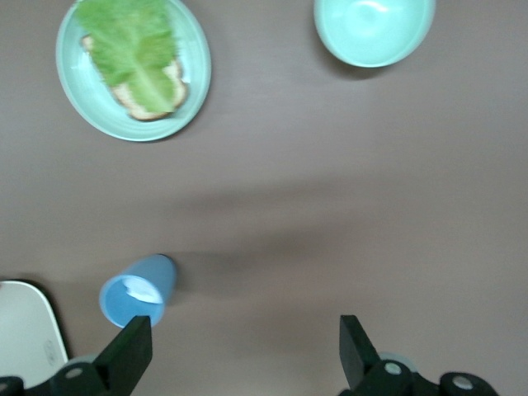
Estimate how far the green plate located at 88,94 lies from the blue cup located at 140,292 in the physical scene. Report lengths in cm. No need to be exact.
Roughly 29 cm in a straight line.

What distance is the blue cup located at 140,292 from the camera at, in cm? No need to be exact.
Its depth is about 47 cm.

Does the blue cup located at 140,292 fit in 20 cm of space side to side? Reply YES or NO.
YES.

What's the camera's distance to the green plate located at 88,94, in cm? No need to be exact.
Close to 44 cm.

